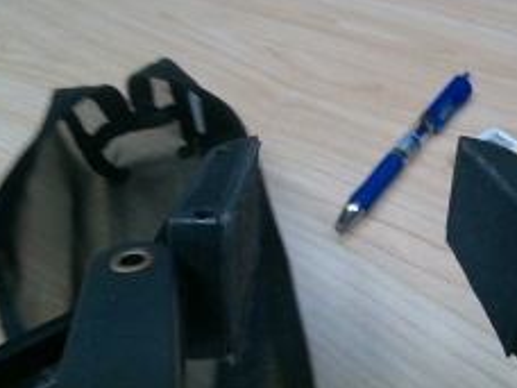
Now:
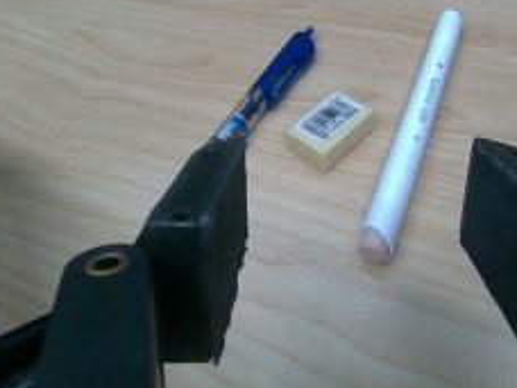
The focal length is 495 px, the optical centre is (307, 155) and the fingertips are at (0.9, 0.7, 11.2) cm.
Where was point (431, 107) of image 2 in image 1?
out of view
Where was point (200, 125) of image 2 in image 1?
[377, 138]
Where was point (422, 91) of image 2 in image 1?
out of view
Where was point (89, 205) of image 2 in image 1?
[293, 184]
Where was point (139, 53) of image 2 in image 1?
[321, 73]
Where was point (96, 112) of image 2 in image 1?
[291, 115]
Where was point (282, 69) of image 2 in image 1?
[446, 103]
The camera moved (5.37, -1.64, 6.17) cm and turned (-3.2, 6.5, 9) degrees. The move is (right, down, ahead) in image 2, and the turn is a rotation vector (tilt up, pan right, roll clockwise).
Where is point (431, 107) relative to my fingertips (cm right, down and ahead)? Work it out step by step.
In image 1: out of view, so can't triangulate
Estimated depth ≈ 20.7 cm
Right of the camera = (x - centre x) × depth / focal length = (431 - 307) × 20.7 / 495 = 5.2 cm
Down from the camera = (y - centre y) × depth / focal length = (107 - 155) × 20.7 / 495 = -2.0 cm
From the fingertips = (right, down, depth) - fingertips = (5.2, -2.0, 20.7) - (0.9, 0.7, 11.2) = (4.3, -2.7, 9.5) cm
Would the fingertips close on that exact spot? no
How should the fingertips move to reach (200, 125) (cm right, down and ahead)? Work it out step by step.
In image 1: (377, 138)
Lens distortion: small
Without the rotation = (377, 138) rotated by (3.2, -6.5, -9) degrees = (315, 104)
Disparity in x = 315 - 200 = 115 px
Pixels from centre = 315 - 307 = 8 px
Depth = (focal length × move right - pixels from centre × move ahead) / disparity = (495 × 5.37 - 8 × 6.17) / 115 = (2658.15 - 49.36) / 115 = 2608.79 / 115 = 22.7 cm
Right of the camera = (x - centre x) × depth / focal length = (200 - 307) × 22.7 / 495 = -4.9 cm
Down from the camera = (y - centre y) × depth / focal length = (125 - 155) × 22.7 / 495 = -1.4 cm
From the fingertips = (right, down, depth) - fingertips = (-4.9, -1.4, 22.7) - (0.9, 0.7, 11.2) = (-5.8, -2.1, 11.5) cm
Would the fingertips close on that exact spot? no
